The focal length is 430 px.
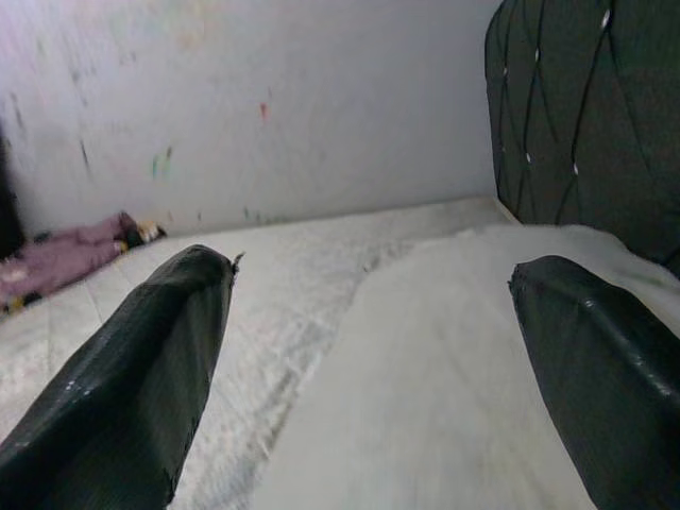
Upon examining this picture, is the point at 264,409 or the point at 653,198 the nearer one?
the point at 653,198

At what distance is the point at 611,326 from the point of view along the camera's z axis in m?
0.069

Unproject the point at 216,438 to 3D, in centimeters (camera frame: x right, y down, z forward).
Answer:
(-13.6, 20.6, 47.7)

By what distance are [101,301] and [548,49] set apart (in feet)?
3.461

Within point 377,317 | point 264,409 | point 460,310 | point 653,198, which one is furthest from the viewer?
point 264,409

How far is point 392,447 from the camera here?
0.209 m

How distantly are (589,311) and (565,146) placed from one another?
662 millimetres

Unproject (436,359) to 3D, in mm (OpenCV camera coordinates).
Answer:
(58, 65, 260)

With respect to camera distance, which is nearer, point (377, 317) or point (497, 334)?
point (497, 334)

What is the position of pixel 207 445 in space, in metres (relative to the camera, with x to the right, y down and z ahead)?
(-0.143, 0.209, 0.467)

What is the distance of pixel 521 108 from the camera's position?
87.7 cm

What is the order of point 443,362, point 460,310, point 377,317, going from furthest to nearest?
point 377,317
point 460,310
point 443,362

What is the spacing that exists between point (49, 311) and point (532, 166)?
1131mm

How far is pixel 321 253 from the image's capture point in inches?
42.80

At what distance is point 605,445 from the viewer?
7.1cm

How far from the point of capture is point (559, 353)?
0.272 ft

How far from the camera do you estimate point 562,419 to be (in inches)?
3.29

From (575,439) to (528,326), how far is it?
2.5 centimetres

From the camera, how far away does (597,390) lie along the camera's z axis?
0.234ft

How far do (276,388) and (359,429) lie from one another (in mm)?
342

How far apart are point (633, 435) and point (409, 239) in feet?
3.303

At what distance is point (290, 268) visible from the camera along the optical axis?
1.015m

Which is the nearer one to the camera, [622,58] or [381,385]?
[381,385]
